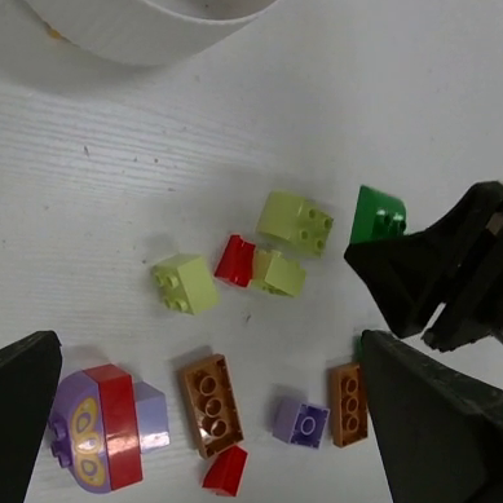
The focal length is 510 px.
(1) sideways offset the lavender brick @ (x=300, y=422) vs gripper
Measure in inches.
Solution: right by 2.4
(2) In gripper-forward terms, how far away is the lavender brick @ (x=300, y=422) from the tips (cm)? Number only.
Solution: 7.3
